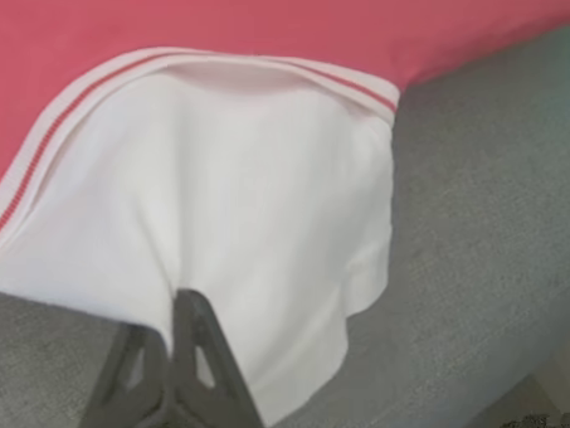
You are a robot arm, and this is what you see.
Of the spot at x=137, y=76 and the garment at x=118, y=1, the more remote from the camera is the garment at x=118, y=1.
The camera sees the spot at x=107, y=1 at a depth of 0.212 metres.
The depth of the spot at x=553, y=49 is 0.360 metres.
Of the spot at x=165, y=83 and the spot at x=480, y=390, the more remote from the camera is the spot at x=480, y=390.
The photo places the spot at x=237, y=291 at a depth of 0.117 metres.
The vector from the garment at x=118, y=1 to the spot at x=480, y=390 has a length of 0.210 metres.
Looking through the camera, the spot at x=283, y=91 is about 0.167 metres away.
